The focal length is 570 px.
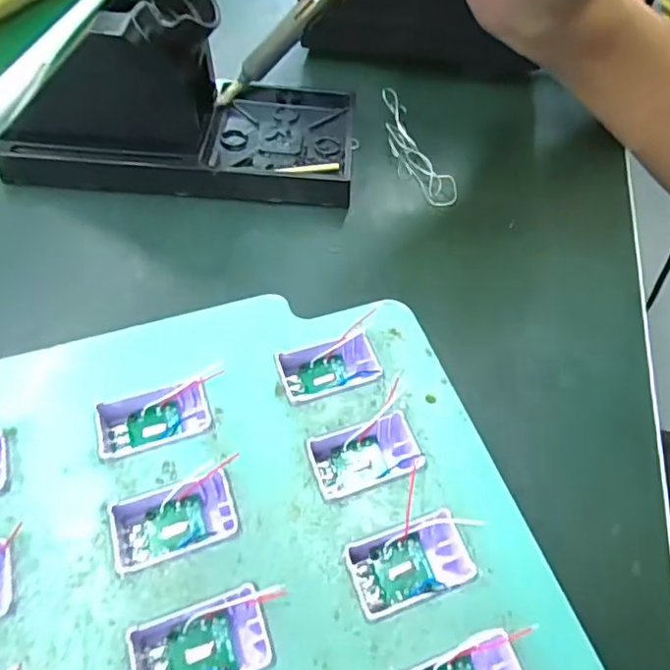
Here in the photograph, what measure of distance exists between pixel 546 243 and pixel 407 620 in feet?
0.602

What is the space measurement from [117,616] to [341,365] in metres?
0.095

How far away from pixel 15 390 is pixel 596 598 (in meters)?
0.190

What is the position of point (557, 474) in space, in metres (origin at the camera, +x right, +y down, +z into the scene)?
(0.081, 0.051, 0.203)

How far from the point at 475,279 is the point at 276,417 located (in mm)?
125

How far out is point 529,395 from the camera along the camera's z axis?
0.731ft

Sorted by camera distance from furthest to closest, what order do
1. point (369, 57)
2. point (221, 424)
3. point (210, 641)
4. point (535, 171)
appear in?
point (369, 57)
point (535, 171)
point (221, 424)
point (210, 641)

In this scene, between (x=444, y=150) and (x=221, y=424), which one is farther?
(x=444, y=150)

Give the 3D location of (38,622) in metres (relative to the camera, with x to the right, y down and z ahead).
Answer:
(-0.071, 0.069, 0.141)

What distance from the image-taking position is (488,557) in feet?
0.499

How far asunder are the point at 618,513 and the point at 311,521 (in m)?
0.110

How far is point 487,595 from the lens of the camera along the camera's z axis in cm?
14.7

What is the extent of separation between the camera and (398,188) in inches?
11.01

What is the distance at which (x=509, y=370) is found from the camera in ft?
0.751

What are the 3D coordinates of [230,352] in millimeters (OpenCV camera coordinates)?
(-34, 6, 186)

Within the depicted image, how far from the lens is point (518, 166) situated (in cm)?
28.7

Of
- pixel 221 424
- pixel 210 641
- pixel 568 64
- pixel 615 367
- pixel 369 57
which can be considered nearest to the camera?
pixel 210 641

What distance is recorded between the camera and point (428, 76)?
1.086ft

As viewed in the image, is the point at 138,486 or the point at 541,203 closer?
the point at 138,486

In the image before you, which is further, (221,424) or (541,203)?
(541,203)

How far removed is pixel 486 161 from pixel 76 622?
0.853ft

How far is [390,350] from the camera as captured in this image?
0.189 meters

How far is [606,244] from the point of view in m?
0.259
